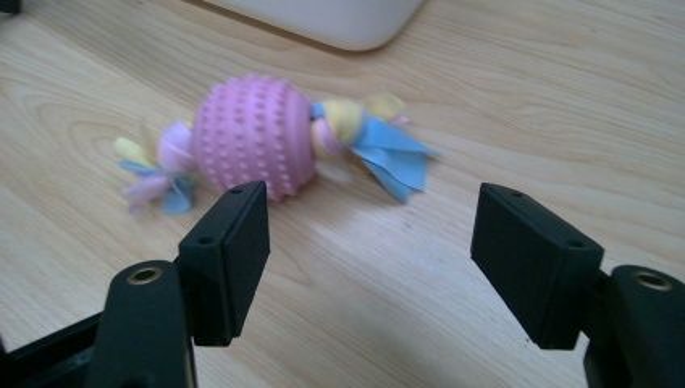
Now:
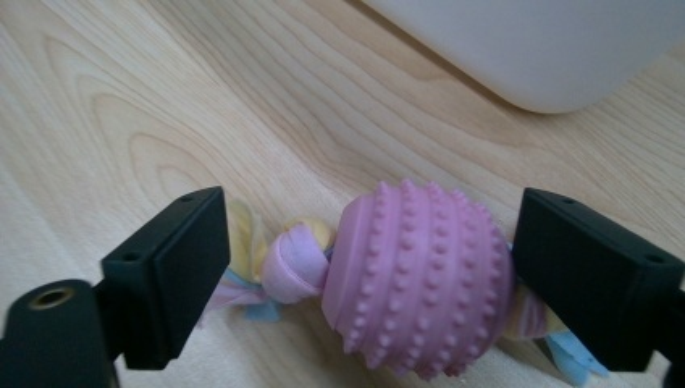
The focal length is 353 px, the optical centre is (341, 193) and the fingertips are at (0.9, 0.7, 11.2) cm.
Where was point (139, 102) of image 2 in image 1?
[74, 104]
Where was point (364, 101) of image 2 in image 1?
[241, 71]
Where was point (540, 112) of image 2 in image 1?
[362, 49]
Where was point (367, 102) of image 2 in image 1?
[243, 71]
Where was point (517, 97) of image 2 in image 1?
[341, 42]
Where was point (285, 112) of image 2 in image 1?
[184, 89]
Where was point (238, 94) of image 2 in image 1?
[148, 85]
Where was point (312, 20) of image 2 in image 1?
[198, 31]
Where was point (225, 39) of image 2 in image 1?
[135, 54]
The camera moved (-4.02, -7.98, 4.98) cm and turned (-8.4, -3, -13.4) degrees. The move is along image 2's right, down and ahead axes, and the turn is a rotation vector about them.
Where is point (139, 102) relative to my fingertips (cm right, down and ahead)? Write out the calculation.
Match in image 1: (74, 104)
Lens distortion: small
Corrected for the turn = (74, 104) rotated by (8.4, 3, 13.4) degrees = (121, -9)
Parallax in y = -9 − 102 = -111 px
Pixels from centre = -9 − 193 = -202 px
Depth = (focal length × move down − pixels from centre × move ahead) ÷ parallax = (353 × (-7.98) − (-202) × 4.98) ÷ (-111) = (-2816.94 − (-1005.96)) ÷ (-111) = -1810.98 ÷ (-111) = 16.3 cm
Right of the camera = (x − centre x) × depth ÷ focal length = (139 − 341) × 16.3 ÷ 353 = -9.3 cm
Down from the camera = (y − centre y) × depth ÷ focal length = (102 − 193) × 16.3 ÷ 353 = -4.2 cm
From the fingertips = (right, down, depth) − fingertips = (-9.3, -4.2, 16.3) − (0.9, 0.7, 11.2) = (-10.2, -4.9, 5.1) cm
Would the fingertips close on that exact spot? no
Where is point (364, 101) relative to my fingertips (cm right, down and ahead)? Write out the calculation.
Match in image 1: (241, 71)
Lens distortion: small
Corrected for the turn = (241, 71) rotated by (8.4, 3, 13.4) degrees = (293, -8)
Parallax in y = -8 − 101 = -109 px
Pixels from centre = -8 − 193 = -201 px
Depth = (focal length × move down − pixels from centre × move ahead) ÷ parallax = (353 × (-7.98) − (-201) × 4.98) ÷ (-109) = (-2816.94 − (-1000.98)) ÷ (-109) = -1815.96 ÷ (-109) = 16.7 cm
Right of the camera = (x − centre x) × depth ÷ focal length = (364 − 341) × 16.7 ÷ 353 = 1.1 cm
Down from the camera = (y − centre y) × depth ÷ focal length = (101 − 193) × 16.7 ÷ 353 = -4.4 cm
From the fingertips = (right, down, depth) − fingertips = (1.1, -4.4, 16.7) − (0.9, 0.7, 11.2) = (0.2, -5.1, 5.5) cm
Would the fingertips close on that exact spot? no
